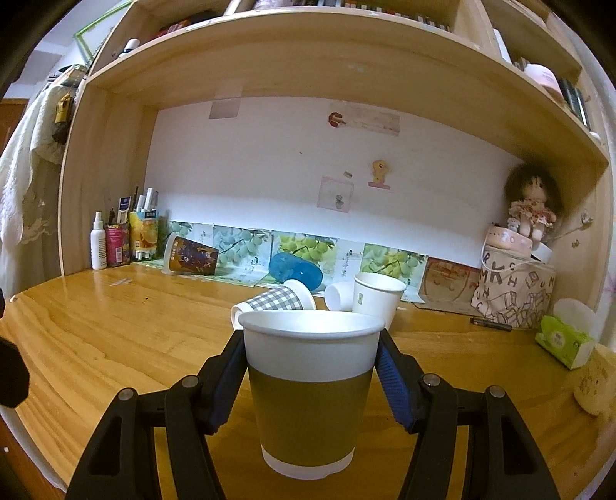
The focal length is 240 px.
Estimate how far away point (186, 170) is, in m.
0.524
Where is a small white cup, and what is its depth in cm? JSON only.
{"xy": [377, 295], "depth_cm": 28.3}
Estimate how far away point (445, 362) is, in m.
0.273
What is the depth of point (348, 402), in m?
0.086
